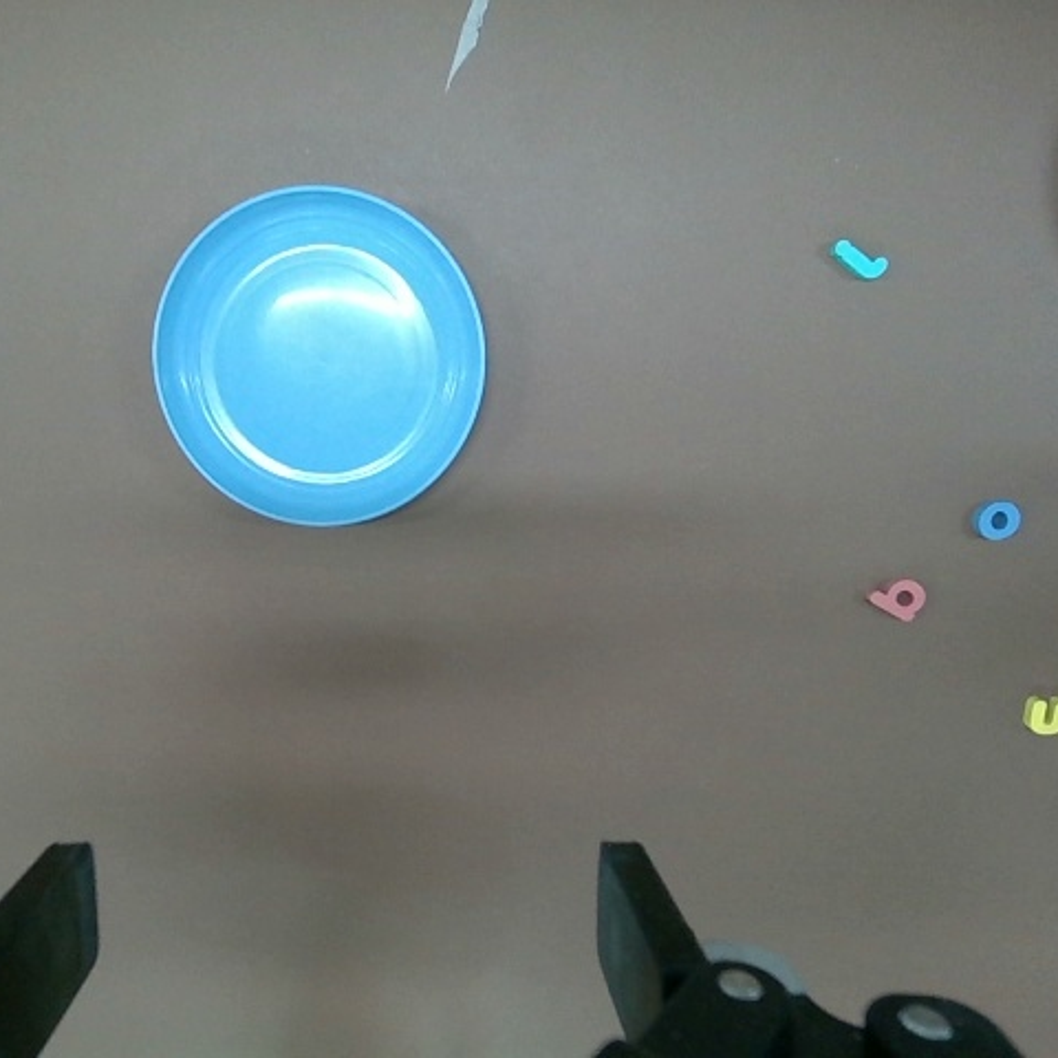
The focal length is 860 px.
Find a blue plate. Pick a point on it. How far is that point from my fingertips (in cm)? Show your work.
Where the fingertips would meet: pixel (350, 861), depth ~ 16.4 cm
Blue plate: pixel (320, 336), depth ~ 52.0 cm
Forward = object depth - fingertip depth = 52.0 - 16.4 = 35.6 cm
Right of the fingertips ~ -4.0 cm
Down from the fingertips ~ -18.5 cm
Straight-line distance = sqrt(forward**2 + right**2 + down**2) = sqrt(35.6**2 + (-4.0)**2 + (-18.5)**2) = 40.3 cm
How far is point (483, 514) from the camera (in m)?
0.54
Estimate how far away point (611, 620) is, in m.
0.56
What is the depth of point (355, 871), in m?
0.60
